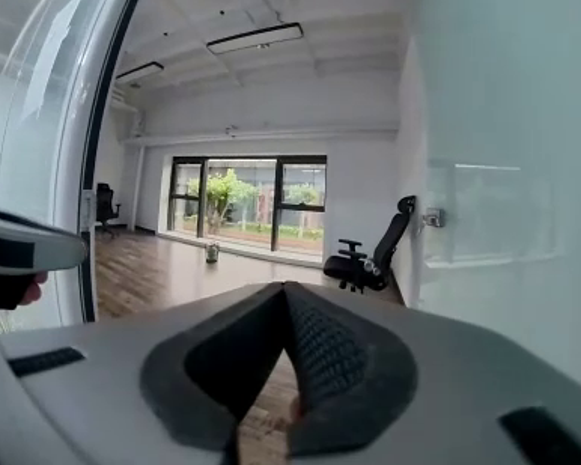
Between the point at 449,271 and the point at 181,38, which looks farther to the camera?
the point at 181,38

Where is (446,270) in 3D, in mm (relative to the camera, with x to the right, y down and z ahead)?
(625, 179, 850)

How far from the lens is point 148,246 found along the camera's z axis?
3921 mm

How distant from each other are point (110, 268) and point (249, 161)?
300.2 centimetres

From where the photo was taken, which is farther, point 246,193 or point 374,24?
point 246,193

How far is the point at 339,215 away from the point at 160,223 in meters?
3.994

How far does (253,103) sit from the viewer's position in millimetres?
3588

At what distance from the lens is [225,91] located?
3.757m

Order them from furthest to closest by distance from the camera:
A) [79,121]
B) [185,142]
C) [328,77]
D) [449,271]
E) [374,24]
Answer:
[185,142]
[328,77]
[374,24]
[449,271]
[79,121]

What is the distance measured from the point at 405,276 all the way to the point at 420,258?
0.616 m

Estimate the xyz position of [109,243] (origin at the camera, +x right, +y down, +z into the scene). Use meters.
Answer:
(-3.346, 0.375, 3.611)

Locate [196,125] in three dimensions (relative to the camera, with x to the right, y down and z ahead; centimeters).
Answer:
(-196.7, -213.8, 407.2)

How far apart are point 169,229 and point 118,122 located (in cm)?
300.0

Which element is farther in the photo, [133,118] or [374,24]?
[133,118]

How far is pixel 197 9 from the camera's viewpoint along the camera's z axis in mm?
1921

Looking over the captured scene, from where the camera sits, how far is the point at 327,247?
12.009ft

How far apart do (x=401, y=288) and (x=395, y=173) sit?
160.1 centimetres

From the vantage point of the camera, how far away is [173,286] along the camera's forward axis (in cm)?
250.9

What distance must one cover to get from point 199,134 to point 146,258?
235.2 cm

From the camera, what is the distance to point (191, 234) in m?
4.886

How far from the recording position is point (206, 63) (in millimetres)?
3195

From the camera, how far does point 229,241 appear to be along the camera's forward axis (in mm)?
4623

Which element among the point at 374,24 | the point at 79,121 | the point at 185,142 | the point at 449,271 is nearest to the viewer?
the point at 79,121
